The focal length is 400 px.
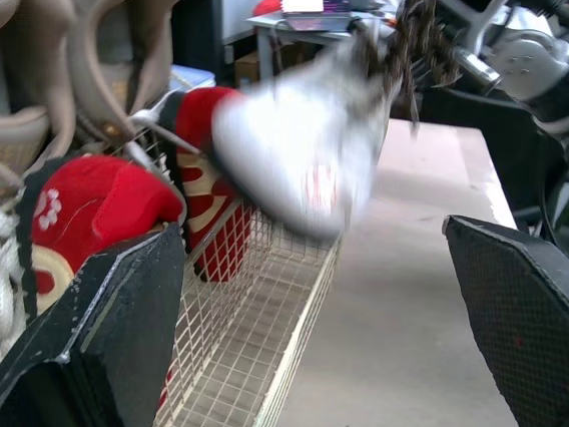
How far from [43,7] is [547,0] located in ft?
0.929

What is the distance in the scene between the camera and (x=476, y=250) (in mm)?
86

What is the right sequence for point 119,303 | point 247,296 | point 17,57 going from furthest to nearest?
1. point 247,296
2. point 17,57
3. point 119,303

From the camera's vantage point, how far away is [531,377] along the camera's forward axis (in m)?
0.068

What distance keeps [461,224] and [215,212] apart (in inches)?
8.69

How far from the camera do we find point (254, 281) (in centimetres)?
38.9

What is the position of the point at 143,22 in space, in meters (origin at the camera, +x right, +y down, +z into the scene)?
(-0.086, -0.116, 0.235)

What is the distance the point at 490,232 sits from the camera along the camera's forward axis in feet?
0.271

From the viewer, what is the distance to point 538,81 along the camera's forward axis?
302mm

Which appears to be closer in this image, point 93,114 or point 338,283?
point 93,114

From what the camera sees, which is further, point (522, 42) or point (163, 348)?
point (522, 42)

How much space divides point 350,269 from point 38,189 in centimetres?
31.1

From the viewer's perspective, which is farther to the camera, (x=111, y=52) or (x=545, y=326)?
(x=111, y=52)

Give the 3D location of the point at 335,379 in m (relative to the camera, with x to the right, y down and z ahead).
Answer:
(0.040, 0.132, 0.312)

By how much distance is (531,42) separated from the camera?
28.1 centimetres

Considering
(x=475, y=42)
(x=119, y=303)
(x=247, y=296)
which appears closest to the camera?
(x=119, y=303)

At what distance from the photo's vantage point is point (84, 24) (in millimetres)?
196

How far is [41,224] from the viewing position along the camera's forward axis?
16.6 cm

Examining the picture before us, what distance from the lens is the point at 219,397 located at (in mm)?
288

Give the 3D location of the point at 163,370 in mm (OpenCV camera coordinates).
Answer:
(-26, 33, 82)

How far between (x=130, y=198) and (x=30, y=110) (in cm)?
7.5

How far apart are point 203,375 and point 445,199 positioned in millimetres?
385
